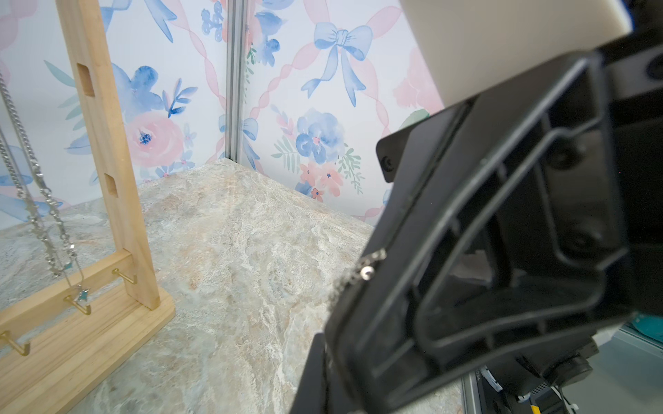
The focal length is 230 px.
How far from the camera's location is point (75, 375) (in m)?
0.232

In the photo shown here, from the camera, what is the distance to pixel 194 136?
2.040 ft

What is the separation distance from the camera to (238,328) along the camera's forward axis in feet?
1.053

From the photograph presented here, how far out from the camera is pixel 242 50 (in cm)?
61.3

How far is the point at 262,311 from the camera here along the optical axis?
13.82 inches

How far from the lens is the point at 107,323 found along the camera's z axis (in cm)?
27.5

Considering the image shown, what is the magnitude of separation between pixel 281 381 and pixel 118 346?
0.620 ft

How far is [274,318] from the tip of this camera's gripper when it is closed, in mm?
281

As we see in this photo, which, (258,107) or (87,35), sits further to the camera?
(258,107)

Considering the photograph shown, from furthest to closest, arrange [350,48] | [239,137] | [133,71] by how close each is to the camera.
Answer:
[239,137] → [350,48] → [133,71]

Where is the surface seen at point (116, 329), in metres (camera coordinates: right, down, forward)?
(-0.248, 0.131, 0.272)

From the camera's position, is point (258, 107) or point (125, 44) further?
point (258, 107)

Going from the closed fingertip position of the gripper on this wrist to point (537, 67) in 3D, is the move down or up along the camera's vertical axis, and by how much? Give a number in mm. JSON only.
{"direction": "up", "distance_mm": 84}

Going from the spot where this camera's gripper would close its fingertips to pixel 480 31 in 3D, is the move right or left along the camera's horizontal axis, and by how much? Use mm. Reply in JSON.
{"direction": "right", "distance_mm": 48}

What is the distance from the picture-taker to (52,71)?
35.6 cm

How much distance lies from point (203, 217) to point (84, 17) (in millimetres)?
361

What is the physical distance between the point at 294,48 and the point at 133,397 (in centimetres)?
66.0

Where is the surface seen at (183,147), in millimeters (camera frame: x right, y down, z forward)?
(-373, -154, 604)

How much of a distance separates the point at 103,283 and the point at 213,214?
0.264m

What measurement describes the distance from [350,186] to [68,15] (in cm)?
56.1

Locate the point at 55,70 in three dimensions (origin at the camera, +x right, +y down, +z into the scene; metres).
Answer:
(-0.419, -0.203, 0.358)

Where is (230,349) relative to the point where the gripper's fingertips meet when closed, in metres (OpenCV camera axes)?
(-0.124, 0.117, 0.203)

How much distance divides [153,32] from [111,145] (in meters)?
0.396

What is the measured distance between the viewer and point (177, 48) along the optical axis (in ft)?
1.639

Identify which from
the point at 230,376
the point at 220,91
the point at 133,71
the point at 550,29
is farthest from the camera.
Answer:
the point at 220,91

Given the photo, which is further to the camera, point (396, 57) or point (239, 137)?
point (239, 137)

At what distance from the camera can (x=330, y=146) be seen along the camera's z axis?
0.638m
